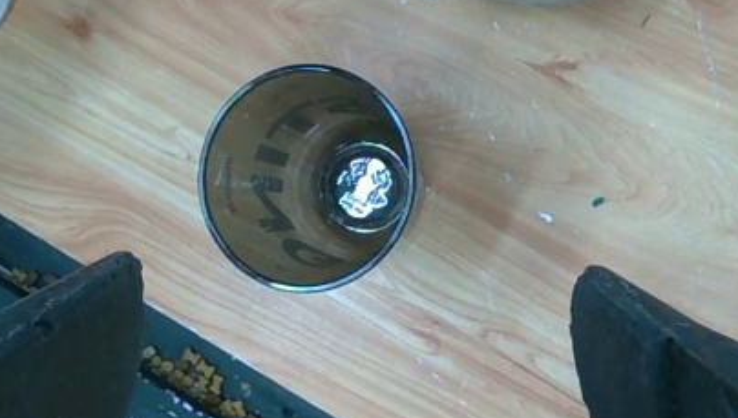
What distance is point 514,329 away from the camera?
0.376 meters

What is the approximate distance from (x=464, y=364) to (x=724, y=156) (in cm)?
15.5

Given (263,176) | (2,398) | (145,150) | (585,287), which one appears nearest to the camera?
(2,398)

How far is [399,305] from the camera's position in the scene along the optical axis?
390mm

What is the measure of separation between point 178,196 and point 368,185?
0.347 ft

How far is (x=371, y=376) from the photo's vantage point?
1.290 feet

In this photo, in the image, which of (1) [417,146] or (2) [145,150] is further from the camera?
(2) [145,150]

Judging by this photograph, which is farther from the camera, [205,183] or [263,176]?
[263,176]

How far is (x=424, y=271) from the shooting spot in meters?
0.387

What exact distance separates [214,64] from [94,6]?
0.083 metres

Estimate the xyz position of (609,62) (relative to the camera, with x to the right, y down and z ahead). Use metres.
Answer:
(0.114, -0.069, 0.366)

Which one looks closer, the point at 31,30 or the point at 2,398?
the point at 2,398

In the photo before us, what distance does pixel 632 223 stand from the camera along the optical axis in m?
0.362

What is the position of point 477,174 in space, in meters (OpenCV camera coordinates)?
(0.053, -0.017, 0.381)

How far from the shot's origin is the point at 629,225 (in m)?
0.363

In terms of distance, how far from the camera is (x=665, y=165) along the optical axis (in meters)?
0.359

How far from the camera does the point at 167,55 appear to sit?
16.73 inches

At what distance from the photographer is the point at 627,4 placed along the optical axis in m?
0.364

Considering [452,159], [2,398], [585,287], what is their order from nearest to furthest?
[2,398] < [585,287] < [452,159]

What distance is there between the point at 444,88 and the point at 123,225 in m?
0.190

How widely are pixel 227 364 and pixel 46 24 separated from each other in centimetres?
21.8

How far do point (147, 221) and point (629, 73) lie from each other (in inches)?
10.23

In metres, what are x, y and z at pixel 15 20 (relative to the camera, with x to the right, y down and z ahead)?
(-0.204, -0.109, 0.451)
